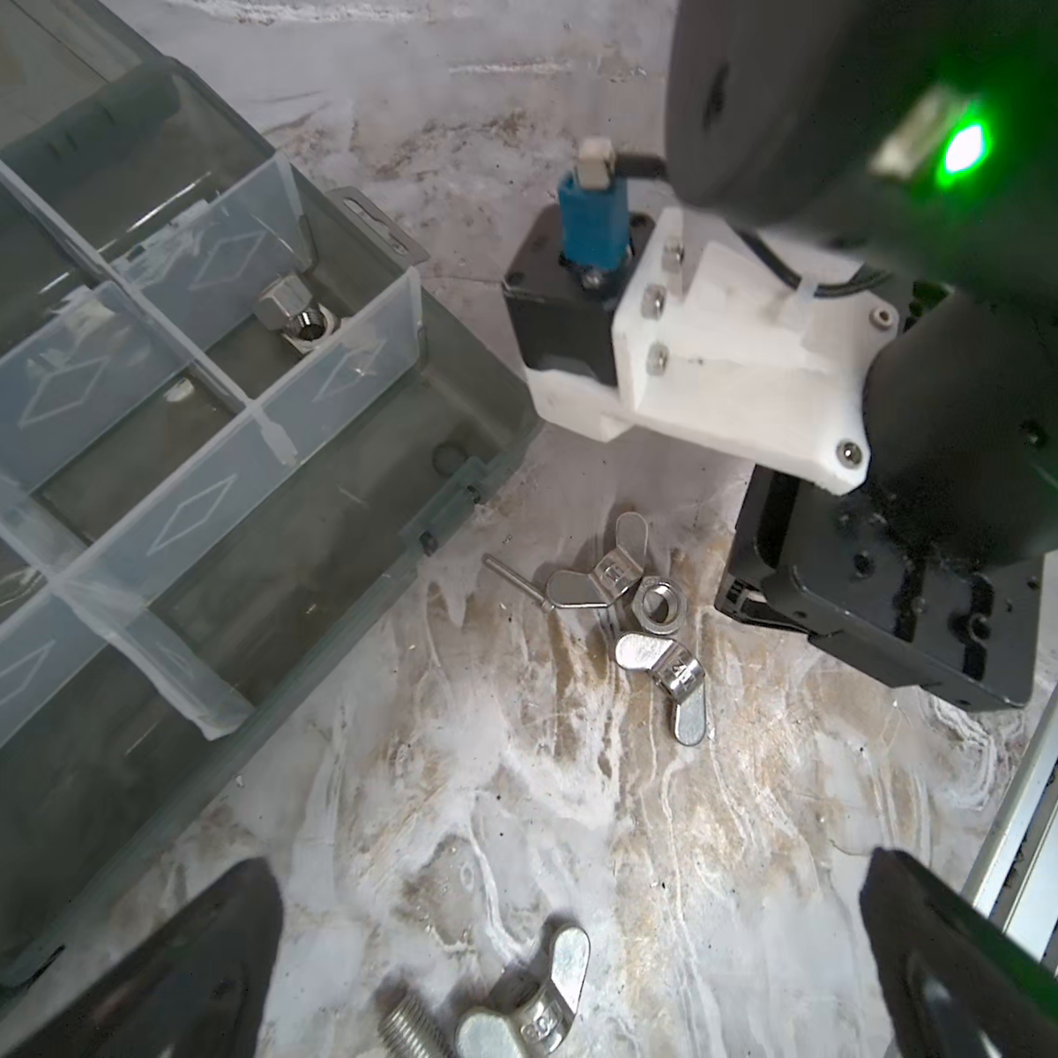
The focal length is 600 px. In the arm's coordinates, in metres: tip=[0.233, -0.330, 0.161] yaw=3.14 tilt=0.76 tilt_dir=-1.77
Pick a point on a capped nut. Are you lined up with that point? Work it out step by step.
Capped nut: pixel (291, 315)
Where the gripper would land if lowered vertically: (503, 800)
Error right in the picture ≈ -0.096 m
Error up in the picture ≈ 0.187 m
Picture right, in the arm's axes = (cos(yaw), sin(yaw)) = (cos(3.14), sin(3.14)) = (-1.000, 0.002)
Picture up, in the arm's axes = (-sin(yaw), cos(yaw)) = (-0.002, -1.000)
Move = error right × picture right + error up × picture up = -0.096 × (-1.000, 0.002) + 0.187 × (-0.002, -1.000) = (0.096, -0.187) m
Target = tip + move = (0.233, -0.330) + (0.096, -0.187) = (0.329, -0.517) m
Length of the move = √(0.096² + (-0.187)²) = 0.210 m
Lined up (within 0.02 m)? 0.210 ≥ 0.02, so no
